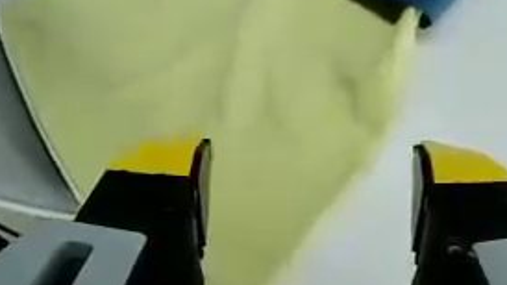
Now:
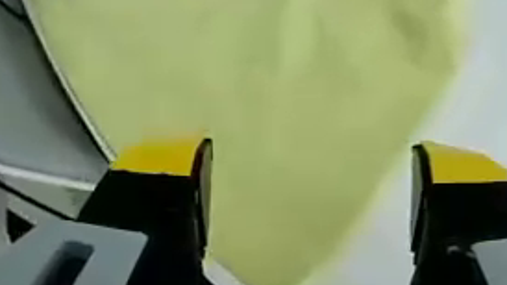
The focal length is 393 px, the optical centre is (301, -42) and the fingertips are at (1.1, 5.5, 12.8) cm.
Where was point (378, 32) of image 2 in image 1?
[320, 92]
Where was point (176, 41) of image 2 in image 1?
[134, 87]
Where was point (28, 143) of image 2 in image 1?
[2, 171]
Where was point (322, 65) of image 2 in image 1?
[266, 118]
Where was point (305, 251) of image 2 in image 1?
out of view
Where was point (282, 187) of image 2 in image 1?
[222, 230]
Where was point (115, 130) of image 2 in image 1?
[79, 166]
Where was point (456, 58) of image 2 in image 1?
[391, 120]
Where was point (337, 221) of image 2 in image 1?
[269, 263]
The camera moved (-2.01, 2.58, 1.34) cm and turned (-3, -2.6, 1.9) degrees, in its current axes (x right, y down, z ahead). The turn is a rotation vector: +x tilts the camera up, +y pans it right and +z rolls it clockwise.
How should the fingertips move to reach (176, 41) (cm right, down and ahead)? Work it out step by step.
Match in image 1: (134, 87)
Lens distortion: too large to triangulate
Depth ≈ 23.9 cm
Right of the camera ≈ -8.0 cm
Down from the camera ≈ 5.3 cm
Offset = (right, down, depth) - fingertips = (-8.0, 5.3, 23.9) - (1.1, 5.5, 12.8) = (-9.1, -0.2, 11.1) cm
If I closed now, would that point be between the fingertips? no
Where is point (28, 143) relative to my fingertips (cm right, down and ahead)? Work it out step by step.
Match in image 1: (2, 171)
Lens distortion: too large to triangulate
Depth ≈ 17.5 cm
Right of the camera ≈ -16.5 cm
Down from the camera ≈ 11.2 cm
Offset = (right, down, depth) - fingertips = (-16.5, 11.2, 17.5) - (1.1, 5.5, 12.8) = (-17.6, 5.7, 4.7) cm
If I closed now, would that point be between the fingertips? no
